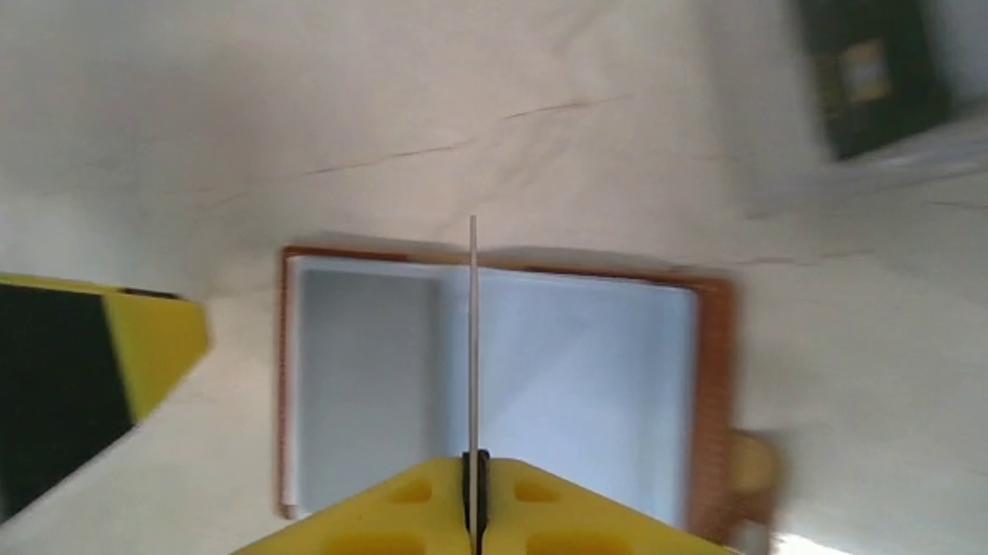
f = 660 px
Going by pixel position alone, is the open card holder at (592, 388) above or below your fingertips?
The open card holder at (592, 388) appears above the fingertips in the 2D image.

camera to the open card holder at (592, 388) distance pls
It's 180mm away.

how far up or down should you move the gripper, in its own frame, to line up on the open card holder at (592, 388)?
Move 42mm down.

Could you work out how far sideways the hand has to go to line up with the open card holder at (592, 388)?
From here, 33mm right.

